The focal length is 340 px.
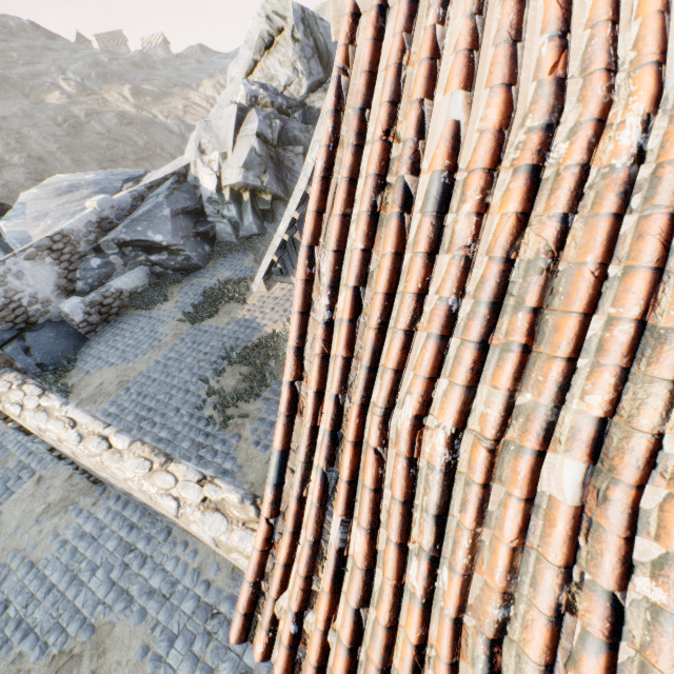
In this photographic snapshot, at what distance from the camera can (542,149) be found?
1.59 m

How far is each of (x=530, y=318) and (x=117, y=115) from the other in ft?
197

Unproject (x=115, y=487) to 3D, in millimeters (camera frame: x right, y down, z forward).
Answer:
(-3906, 2644, 5938)

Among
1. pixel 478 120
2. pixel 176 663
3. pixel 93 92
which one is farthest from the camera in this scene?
pixel 93 92

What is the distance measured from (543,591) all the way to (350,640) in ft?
3.52

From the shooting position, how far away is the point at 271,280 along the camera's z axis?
18.1ft

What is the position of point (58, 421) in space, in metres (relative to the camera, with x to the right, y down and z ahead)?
(-3.45, 1.05, 4.18)

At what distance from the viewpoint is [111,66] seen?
60.6m

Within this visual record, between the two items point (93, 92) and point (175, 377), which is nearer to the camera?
point (175, 377)

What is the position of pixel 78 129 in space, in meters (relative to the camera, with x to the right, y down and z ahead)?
(-31.93, -25.69, 41.62)

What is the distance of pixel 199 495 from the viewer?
118 inches

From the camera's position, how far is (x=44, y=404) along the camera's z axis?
445 cm

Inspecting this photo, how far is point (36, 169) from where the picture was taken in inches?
1318

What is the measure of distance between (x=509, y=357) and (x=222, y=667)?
560cm

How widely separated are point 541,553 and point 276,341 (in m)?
8.09

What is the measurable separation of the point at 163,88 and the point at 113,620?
234 feet

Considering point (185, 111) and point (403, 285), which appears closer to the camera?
point (403, 285)

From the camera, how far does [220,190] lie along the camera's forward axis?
14.1m

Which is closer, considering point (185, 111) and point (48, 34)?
point (185, 111)

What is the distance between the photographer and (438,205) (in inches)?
70.5

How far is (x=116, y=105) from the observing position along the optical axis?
4909cm

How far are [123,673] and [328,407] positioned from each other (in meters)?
5.63

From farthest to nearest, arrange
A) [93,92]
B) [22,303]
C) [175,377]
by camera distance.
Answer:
[93,92] > [22,303] > [175,377]
